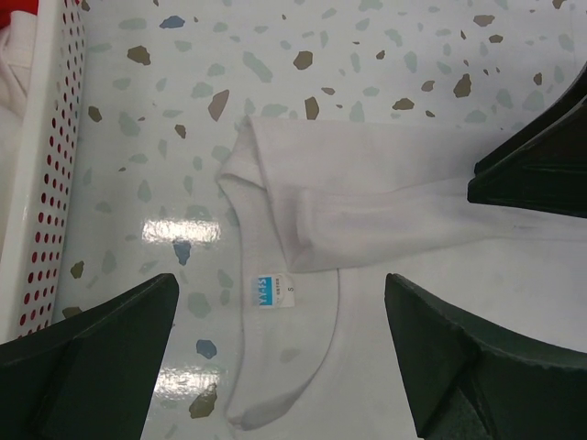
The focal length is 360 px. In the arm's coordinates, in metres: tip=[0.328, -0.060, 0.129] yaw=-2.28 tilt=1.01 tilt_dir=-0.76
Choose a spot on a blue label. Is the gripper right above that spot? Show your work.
Blue label: pixel (266, 283)
Going straight down, the gripper lands at: (272, 282)
Gap right in the image ≈ -0.004 m
Gap up in the image ≈ 0.000 m
Image right, in the arm's axes = (cos(yaw), sin(yaw)) = (cos(-2.28), sin(-2.28)) = (-0.651, -0.759)
Image up, in the arm's axes = (-sin(yaw), cos(yaw)) = (0.759, -0.651)
Move = gap right * image right + gap up * image up = -0.004 * (-0.651, -0.759) + 0.000 * (0.759, -0.651) = (0.003, 0.003) m
Target = tip + move = (0.328, -0.060) + (0.003, 0.003) = (0.331, -0.057) m
Length of the move = sqrt(0.003^2 + 0.003^2) = 0.004 m
Lined up (within 0.02 m)? 0.004 < 0.02, so yes
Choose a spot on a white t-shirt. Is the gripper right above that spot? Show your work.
White t-shirt: pixel (343, 203)
Going straight down, the gripper lands at: (272, 282)
Gap right in the image ≈ 0.055 m
Gap up in the image ≈ 0.060 m
Image right, in the arm's axes = (cos(yaw), sin(yaw)) = (cos(-2.28), sin(-2.28)) = (-0.651, -0.759)
Image up, in the arm's axes = (-sin(yaw), cos(yaw)) = (0.759, -0.651)
Move = gap right * image right + gap up * image up = 0.055 * (-0.651, -0.759) + 0.060 * (0.759, -0.651) = (0.010, -0.081) m
Target = tip + move = (0.328, -0.060) + (0.010, -0.081) = (0.338, -0.141) m
Length of the move = sqrt(0.010^2 + (-0.081)^2) = 0.082 m
Lined up (within 0.02 m)? 0.082 >= 0.02, so no
